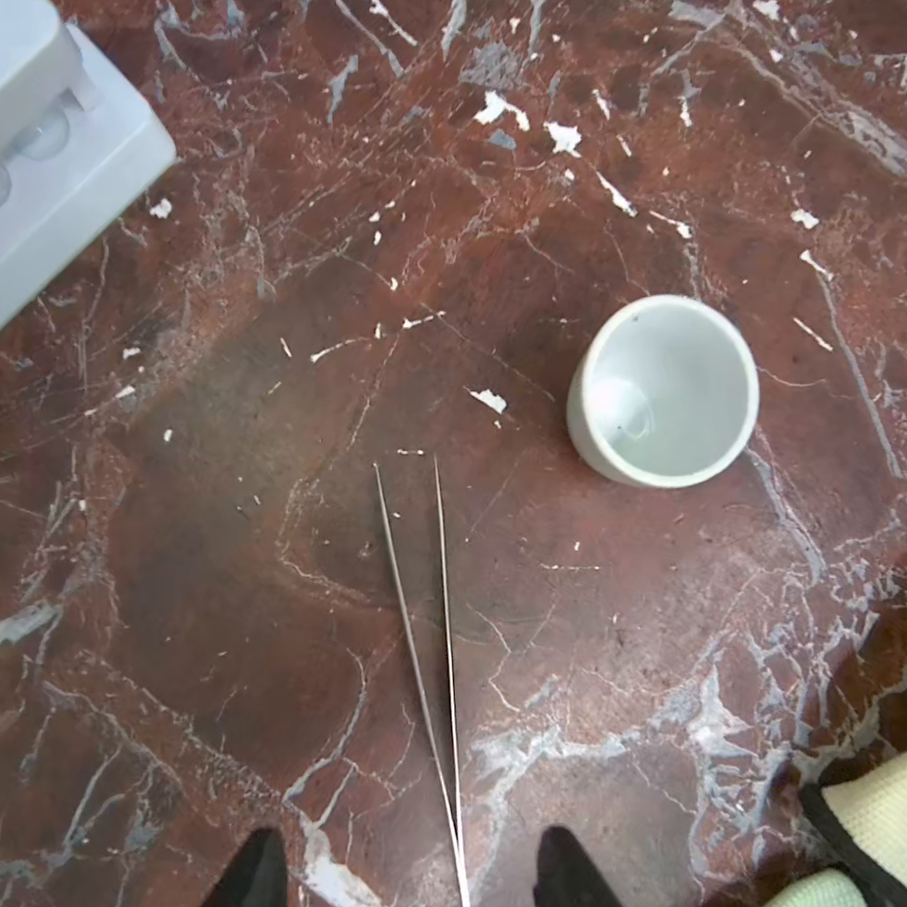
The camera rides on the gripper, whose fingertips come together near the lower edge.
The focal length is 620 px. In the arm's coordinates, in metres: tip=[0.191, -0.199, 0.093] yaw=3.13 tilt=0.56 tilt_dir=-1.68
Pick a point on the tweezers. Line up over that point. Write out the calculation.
Tweezers: pixel (448, 792)
Spot straight below the gripper: (386, 726)
Gap right in the image ≈ 0.018 m
Gap up in the image ≈ -0.019 m
Image right, in the arm's axes = (cos(yaw), sin(yaw)) = (cos(3.13), sin(3.13)) = (-1.000, 0.012)
Image up, in the arm's axes = (-sin(yaw), cos(yaw)) = (-0.012, -1.000)
Move = gap right · image right + gap up · image up = 0.018 · (-1.000, 0.012) + (-0.019) · (-0.012, -1.000) = (-0.018, 0.019) m
Goal = tip + move = (0.191, -0.199) + (-0.018, 0.019) = (0.173, -0.180) m
Distance to move = √((-0.018)² + 0.019²) = 0.026 m
Already lined up (within 0.02 m)? 0.026 ≥ 0.02, so no
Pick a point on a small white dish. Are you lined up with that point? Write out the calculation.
Small white dish: pixel (665, 391)
Spot straight below the gripper: (386, 726)
Gap right in the image ≈ 0.078 m
Gap up in the image ≈ 0.089 m
Image right, in the arm's axes = (cos(yaw), sin(yaw)) = (cos(3.13), sin(3.13)) = (-1.000, 0.012)
Image up, in the arm's axes = (-sin(yaw), cos(yaw)) = (-0.012, -1.000)
Move = gap right · image right + gap up · image up = 0.078 · (-1.000, 0.012) + 0.089 · (-0.012, -1.000) = (-0.079, -0.088) m
Goal = tip + move = (0.191, -0.199) + (-0.079, -0.088) = (0.112, -0.287) m
Distance to move = √((-0.079)² + (-0.088)²) = 0.118 m
Lined up (within 0.02 m)? 0.118 ≥ 0.02, so no
